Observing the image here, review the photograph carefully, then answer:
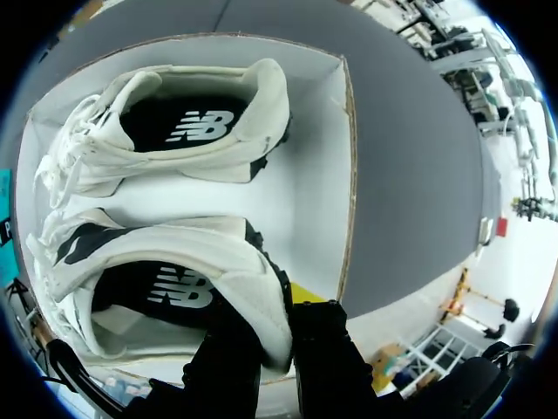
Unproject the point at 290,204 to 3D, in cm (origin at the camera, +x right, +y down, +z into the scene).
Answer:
(1.3, -1.1, 21.1)

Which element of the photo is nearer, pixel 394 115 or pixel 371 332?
pixel 394 115

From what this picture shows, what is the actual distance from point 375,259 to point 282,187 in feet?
0.644

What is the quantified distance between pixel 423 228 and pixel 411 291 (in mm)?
157

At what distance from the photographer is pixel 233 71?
3.71 inches

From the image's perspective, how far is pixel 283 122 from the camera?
11.2 centimetres

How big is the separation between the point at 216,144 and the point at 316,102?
104 mm

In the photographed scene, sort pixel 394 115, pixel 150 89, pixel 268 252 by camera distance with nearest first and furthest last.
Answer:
pixel 150 89 < pixel 268 252 < pixel 394 115

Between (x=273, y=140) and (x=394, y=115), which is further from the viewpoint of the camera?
(x=394, y=115)

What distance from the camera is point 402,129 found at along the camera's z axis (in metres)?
0.255

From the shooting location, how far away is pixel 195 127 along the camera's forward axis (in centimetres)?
13.5

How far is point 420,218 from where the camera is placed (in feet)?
0.972

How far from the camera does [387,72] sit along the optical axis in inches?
9.25

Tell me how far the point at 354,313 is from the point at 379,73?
1.458ft

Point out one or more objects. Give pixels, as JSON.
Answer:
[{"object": "shoe", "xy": [166, 289]}]

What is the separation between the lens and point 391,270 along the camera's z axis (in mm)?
286

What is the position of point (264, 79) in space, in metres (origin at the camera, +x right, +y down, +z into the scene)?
(-0.008, -0.071, 0.079)

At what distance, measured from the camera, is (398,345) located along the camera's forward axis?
1710 millimetres
